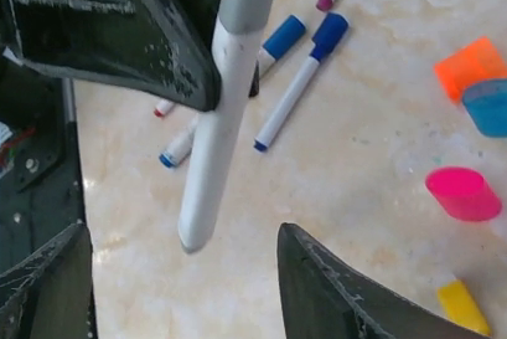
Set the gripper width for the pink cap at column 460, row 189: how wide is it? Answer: 0.9 inches
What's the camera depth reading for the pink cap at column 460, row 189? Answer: 9.3 inches
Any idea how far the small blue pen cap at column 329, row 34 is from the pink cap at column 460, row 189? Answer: 6.1 inches
